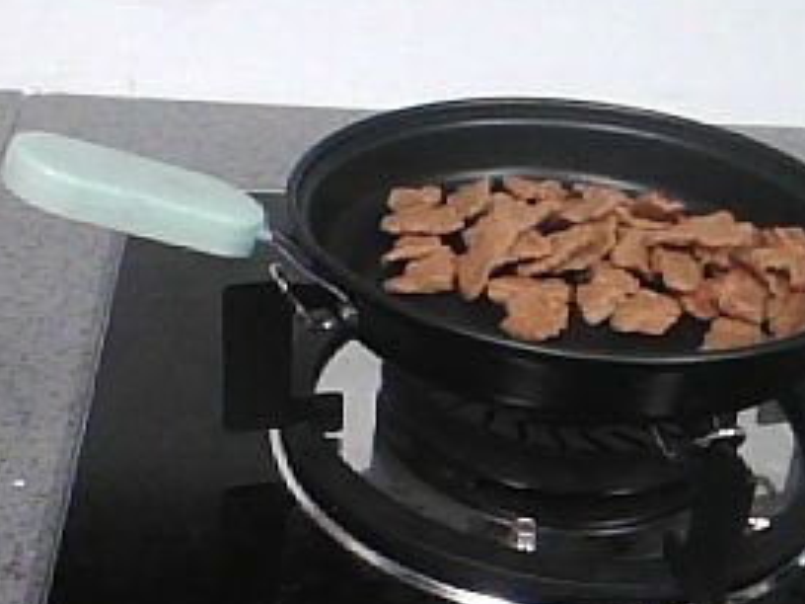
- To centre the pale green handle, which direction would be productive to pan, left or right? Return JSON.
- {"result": "left"}
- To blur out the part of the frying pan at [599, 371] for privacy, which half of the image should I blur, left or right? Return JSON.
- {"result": "right"}
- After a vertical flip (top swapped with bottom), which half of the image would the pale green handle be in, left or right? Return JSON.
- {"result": "left"}
